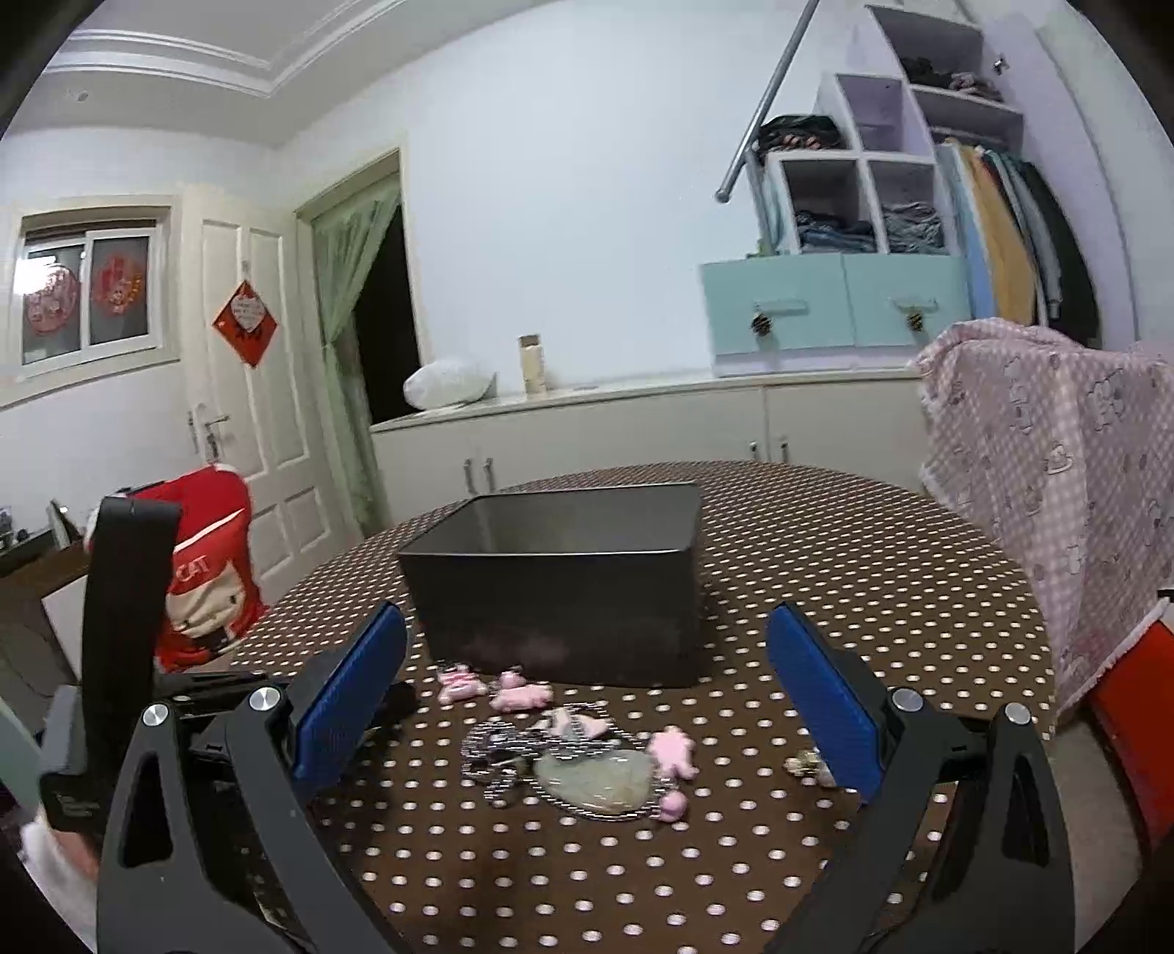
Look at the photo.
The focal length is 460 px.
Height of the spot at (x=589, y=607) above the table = 0.043 metres
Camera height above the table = 0.141 metres
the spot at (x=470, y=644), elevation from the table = 0.019 metres
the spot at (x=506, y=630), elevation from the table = 0.029 metres
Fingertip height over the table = 0.072 metres
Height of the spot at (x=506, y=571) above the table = 0.060 metres
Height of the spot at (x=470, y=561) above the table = 0.064 metres
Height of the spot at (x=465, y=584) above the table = 0.053 metres
